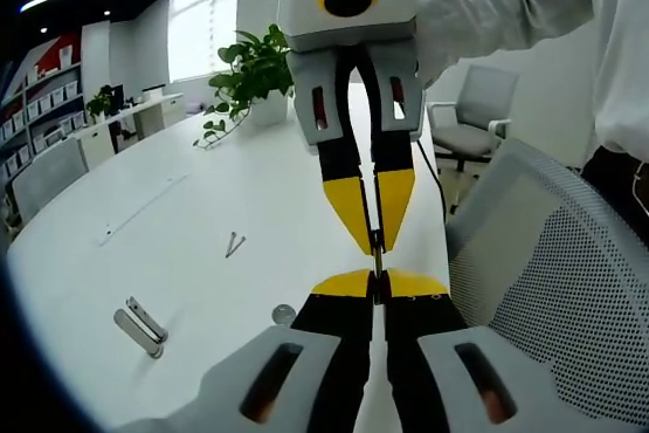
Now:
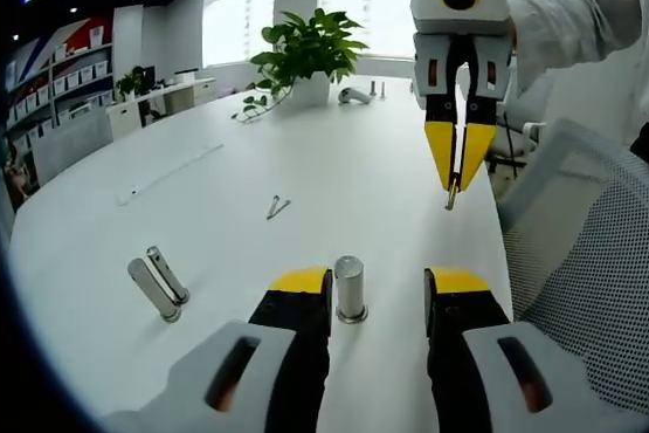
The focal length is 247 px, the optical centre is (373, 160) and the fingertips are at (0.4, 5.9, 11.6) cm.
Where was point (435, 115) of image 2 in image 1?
[334, 170]
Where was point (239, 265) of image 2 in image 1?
[206, 303]
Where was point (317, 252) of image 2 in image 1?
[272, 289]
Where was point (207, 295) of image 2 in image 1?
[183, 332]
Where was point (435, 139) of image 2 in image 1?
[341, 202]
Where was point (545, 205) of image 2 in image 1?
[494, 231]
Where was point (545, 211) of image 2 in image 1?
[492, 236]
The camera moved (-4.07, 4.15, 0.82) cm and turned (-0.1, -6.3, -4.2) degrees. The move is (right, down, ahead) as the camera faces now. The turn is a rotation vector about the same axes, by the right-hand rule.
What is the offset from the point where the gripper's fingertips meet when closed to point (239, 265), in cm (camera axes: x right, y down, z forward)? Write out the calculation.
In image 1: (206, 303)
Lens distortion: too large to triangulate
Depth by eye ≈ 21.0 cm
Right of the camera ≈ -13.9 cm
Down from the camera ≈ 10.7 cm
From the fingertips = (right, down, depth) - fingertips = (-13.9, 10.7, 21.0) - (0.4, 5.9, 11.6) = (-14.3, 4.8, 9.4) cm
Is that point where the fingertips would close? no
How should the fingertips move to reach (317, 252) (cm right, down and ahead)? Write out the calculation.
In image 1: (272, 289)
Lens distortion: too large to triangulate
Depth by eye ≈ 24.1 cm
Right of the camera ≈ -5.9 cm
Down from the camera ≈ 9.6 cm
From the fingertips = (right, down, depth) - fingertips = (-5.9, 9.6, 24.1) - (0.4, 5.9, 11.6) = (-6.3, 3.7, 12.5) cm
Is that point where the fingertips would close? no
